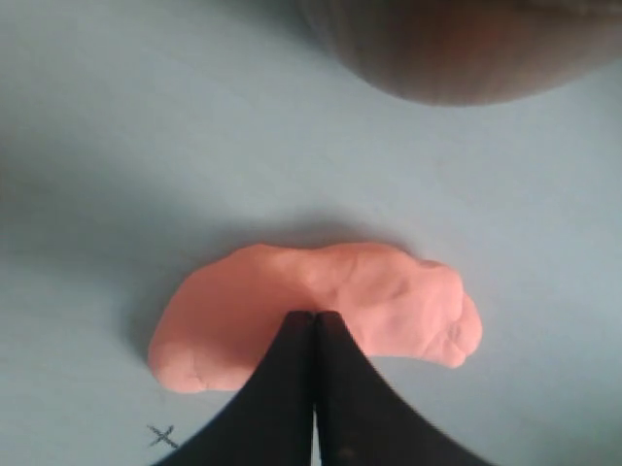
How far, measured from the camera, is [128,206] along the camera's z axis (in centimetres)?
13.3

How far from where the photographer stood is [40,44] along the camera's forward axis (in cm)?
13.0

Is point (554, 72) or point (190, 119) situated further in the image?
point (190, 119)

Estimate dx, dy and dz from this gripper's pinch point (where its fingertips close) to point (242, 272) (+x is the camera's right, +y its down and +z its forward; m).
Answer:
(-0.019, -0.018, 0.005)

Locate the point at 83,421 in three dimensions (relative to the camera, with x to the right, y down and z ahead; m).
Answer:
(-0.066, 0.060, 0.140)

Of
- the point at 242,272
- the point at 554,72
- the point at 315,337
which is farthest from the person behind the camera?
the point at 242,272

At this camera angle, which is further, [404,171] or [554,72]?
[404,171]

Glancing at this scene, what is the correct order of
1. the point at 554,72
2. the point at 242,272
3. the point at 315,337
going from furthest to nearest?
the point at 242,272 → the point at 315,337 → the point at 554,72

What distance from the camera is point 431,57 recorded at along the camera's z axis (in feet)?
0.237

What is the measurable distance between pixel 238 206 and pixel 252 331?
34 mm

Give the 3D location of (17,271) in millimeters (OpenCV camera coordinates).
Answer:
(-82, 16, 136)

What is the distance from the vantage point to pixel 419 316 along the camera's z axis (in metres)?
0.122

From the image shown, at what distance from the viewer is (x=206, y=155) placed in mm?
131

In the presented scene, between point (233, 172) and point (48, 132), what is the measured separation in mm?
52

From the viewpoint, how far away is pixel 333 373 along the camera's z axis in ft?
0.284

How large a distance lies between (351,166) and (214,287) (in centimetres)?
4.9

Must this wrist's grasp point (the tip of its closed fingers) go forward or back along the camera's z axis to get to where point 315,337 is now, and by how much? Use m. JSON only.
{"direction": "back", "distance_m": 0.018}

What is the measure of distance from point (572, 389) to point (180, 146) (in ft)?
0.420

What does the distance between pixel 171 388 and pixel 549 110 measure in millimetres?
126

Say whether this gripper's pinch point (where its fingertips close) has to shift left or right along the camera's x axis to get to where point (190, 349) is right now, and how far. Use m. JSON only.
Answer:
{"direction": "left", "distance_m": 0.033}

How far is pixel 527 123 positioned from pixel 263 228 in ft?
0.248

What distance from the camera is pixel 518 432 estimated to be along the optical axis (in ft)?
0.448

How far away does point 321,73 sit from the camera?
0.128m

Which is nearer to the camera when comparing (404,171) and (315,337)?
(315,337)

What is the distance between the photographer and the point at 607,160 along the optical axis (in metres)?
0.128

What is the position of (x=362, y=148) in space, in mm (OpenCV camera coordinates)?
(14, -18, 130)

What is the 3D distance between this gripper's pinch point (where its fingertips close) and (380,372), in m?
0.026
